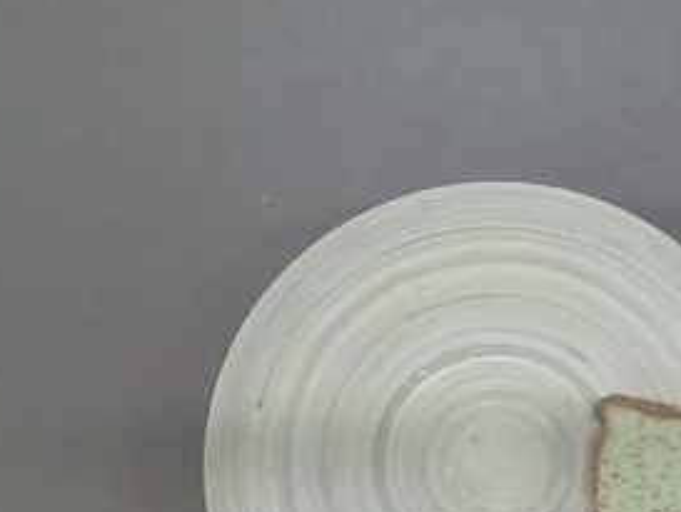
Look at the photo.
viewer distance to pixel <26, 420>: 55.0 centimetres
viewer distance to pixel <527, 221>: 47.2 centimetres
viewer distance to pixel <520, 103>: 50.2 centimetres
viewer distance to pixel <475, 395>: 50.2 centimetres
viewer distance to pixel <76, 253>: 54.1 centimetres
